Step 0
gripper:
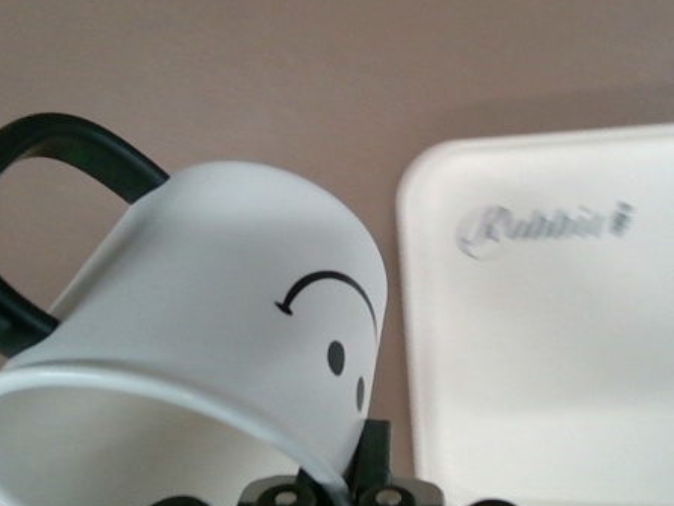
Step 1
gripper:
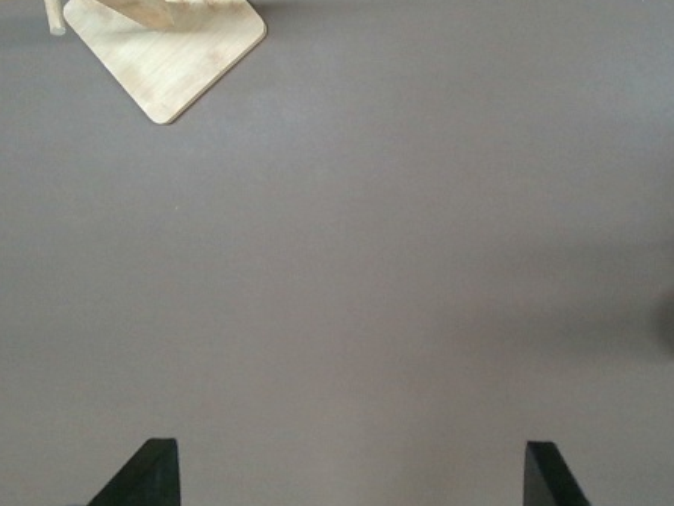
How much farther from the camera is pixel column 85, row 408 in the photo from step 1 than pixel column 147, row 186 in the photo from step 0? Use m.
0.550 meters.
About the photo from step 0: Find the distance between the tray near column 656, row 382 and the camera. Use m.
Roughly 0.290 meters.
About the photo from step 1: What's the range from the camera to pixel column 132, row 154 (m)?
Roughly 0.664 meters.
